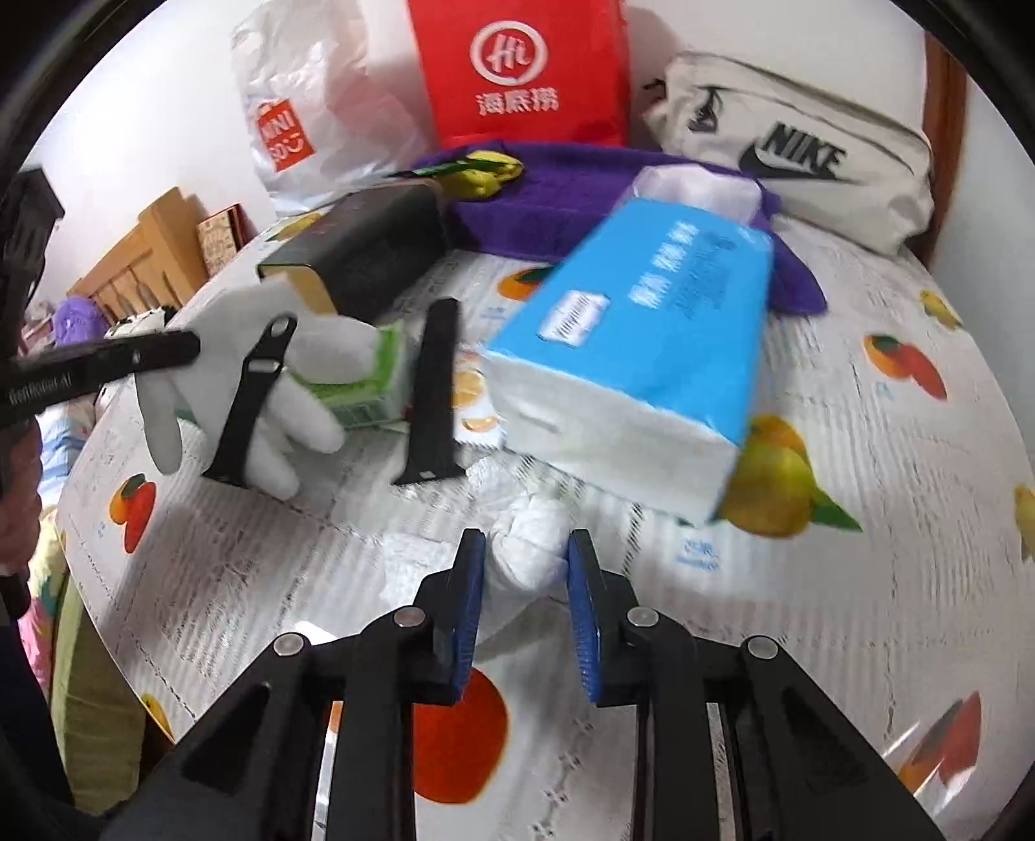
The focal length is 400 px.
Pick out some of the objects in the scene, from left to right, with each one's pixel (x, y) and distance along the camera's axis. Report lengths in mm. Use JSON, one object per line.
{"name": "black strap", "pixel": [262, 367], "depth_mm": 148}
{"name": "black box", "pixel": [374, 244], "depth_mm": 209}
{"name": "green box", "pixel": [383, 396], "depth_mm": 169}
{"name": "black strap", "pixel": [431, 451], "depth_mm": 168}
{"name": "purple cloth", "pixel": [563, 191], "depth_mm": 331}
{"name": "blue tissue pack", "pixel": [630, 371], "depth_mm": 111}

